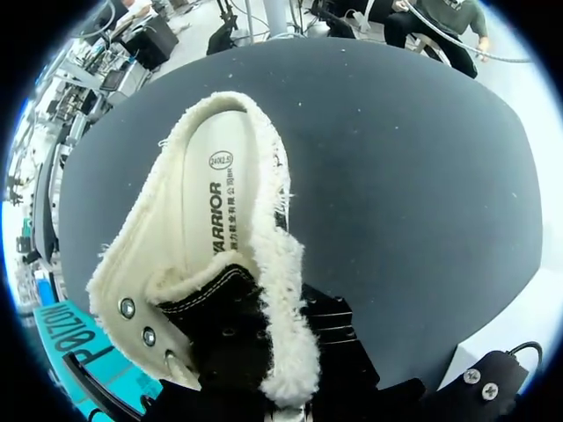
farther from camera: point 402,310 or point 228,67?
Point 228,67
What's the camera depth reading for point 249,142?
10.2 centimeters
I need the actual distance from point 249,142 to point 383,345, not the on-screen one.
19.7 centimeters
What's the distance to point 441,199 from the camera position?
12.5 centimeters
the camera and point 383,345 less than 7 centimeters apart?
No
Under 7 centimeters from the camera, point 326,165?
No
